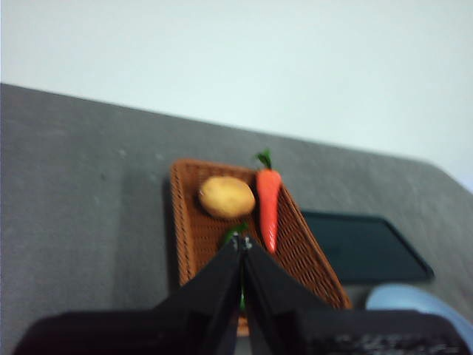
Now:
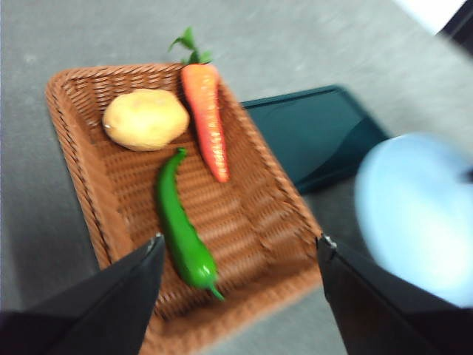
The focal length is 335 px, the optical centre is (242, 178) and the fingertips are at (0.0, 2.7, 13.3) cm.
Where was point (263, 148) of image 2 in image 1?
[308, 230]
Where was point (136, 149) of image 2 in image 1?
[214, 215]
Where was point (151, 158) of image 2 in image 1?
[221, 224]
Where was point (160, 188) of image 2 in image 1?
[222, 243]
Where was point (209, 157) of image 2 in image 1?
[264, 230]
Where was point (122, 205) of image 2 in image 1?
[195, 246]
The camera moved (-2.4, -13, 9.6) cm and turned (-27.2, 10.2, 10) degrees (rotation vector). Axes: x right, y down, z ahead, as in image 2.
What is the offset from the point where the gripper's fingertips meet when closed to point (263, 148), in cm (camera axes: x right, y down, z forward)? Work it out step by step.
Match in image 1: (308, 230)
Lens distortion: small
With the camera's turn undone = (308, 230) rotated by (27.2, -10.2, -10) degrees = (242, 60)
Parallax in y = 60 - 148 = -88 px
Pixels from centre = 60 - 178 = -118 px
Depth = (focal length * move down - pixels from centre * move ahead) / parallax = (335 * (-13) - (-118) * 9.6) / (-88) = (-4355 - (-1132.8)) / (-88) = -3222.2 / (-88) = 36.6 cm
Right of the camera = (x - centre x) * depth / focal length = (263 - 242) * 36.6 / 335 = 2.3 cm
Down from the camera = (y - centre y) * depth / focal length = (148 - 178) * 36.6 / 335 = -3.3 cm
From the fingertips = (right, down, depth) - fingertips = (2.3, -3.3, 36.6) - (0.0, 2.7, 13.3) = (2.3, -6.0, 23.3) cm
Would the fingertips close on that exact spot? no
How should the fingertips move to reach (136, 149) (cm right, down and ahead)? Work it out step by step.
Match in image 1: (214, 215)
Lens distortion: small
With the camera's turn undone = (214, 215) rotated by (27.2, -10.2, -10) degrees = (141, 60)
Parallax in y = 60 - 149 = -89 px
Pixels from centre = 60 - 178 = -118 px
Depth = (focal length * move down - pixels from centre * move ahead) / parallax = (335 * (-13) - (-118) * 9.6) / (-89) = (-4355 - (-1132.8)) / (-89) = -3222.2 / (-89) = 36.2 cm
Right of the camera = (x - centre x) * depth / focal length = (136 - 242) * 36.2 / 335 = -11.5 cm
Down from the camera = (y - centre y) * depth / focal length = (149 - 178) * 36.2 / 335 = -3.1 cm
From the fingertips = (right, down, depth) - fingertips = (-11.5, -3.1, 36.2) - (0.0, 2.7, 13.3) = (-11.5, -5.8, 22.9) cm
Would the fingertips close on that exact spot? no
